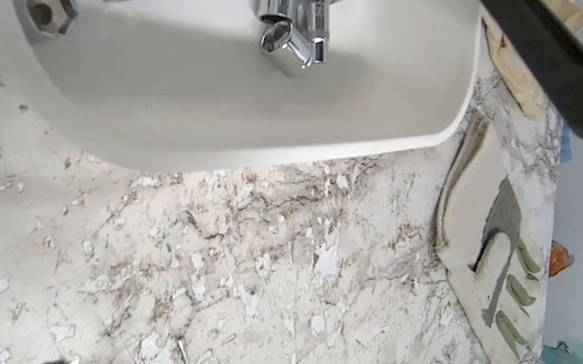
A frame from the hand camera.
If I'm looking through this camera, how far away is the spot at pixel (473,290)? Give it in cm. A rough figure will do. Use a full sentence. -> The spot at pixel (473,290) has a depth from the camera of 45cm.
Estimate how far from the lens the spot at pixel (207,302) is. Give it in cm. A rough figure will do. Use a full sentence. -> In this image, the depth of the spot at pixel (207,302) is roughly 23cm.
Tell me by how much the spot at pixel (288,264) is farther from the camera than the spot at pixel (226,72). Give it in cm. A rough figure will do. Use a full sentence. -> The depth gap between the spot at pixel (226,72) and the farther spot at pixel (288,264) is 6cm.
